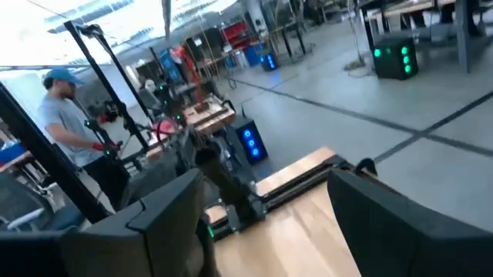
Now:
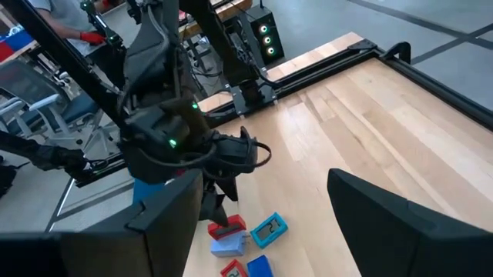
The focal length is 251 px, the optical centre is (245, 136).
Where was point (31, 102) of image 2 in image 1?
[9, 217]
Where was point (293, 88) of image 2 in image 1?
[281, 201]
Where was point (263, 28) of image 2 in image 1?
[247, 133]
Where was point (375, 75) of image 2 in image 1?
hidden
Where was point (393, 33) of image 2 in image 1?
[359, 132]
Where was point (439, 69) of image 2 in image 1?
[406, 162]
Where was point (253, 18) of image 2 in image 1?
[237, 126]
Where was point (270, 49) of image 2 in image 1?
[255, 151]
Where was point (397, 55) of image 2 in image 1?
[364, 169]
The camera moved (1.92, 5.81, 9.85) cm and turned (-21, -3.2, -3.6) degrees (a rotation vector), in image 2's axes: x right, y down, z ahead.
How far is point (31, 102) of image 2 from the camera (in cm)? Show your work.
Match in image 1: (9, 217)
Lens distortion: small
Without the rotation = (9, 217) rotated by (21, 3.2, 3.6) degrees = (40, 108)
Shift in x = 40 − 31 = 9 px, too small to triangulate
Depth ≈ 242.2 cm
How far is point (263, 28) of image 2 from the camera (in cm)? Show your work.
Match in image 1: (247, 133)
Lens distortion: small
Without the rotation = (247, 133) rotated by (21, 3.2, 3.6) degrees = (265, 37)
Shift in y = 37 − 28 = 9 px, too small to triangulate
Depth ≈ 246.9 cm
